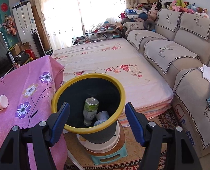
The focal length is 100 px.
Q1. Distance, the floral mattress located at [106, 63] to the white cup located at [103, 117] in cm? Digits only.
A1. 104.3

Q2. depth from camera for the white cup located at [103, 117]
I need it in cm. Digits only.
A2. 43.4

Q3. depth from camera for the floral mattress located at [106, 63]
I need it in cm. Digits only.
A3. 137.9

